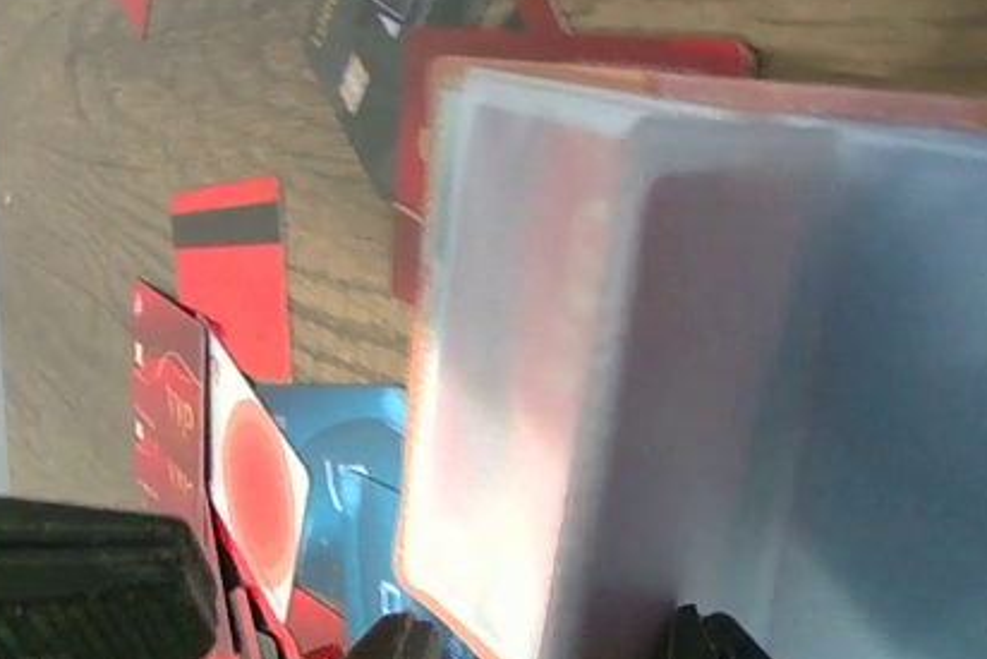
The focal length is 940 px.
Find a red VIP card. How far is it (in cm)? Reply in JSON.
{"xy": [226, 228], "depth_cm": 27.0}
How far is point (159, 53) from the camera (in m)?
0.305
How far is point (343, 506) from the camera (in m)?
0.226
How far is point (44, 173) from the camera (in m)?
0.457
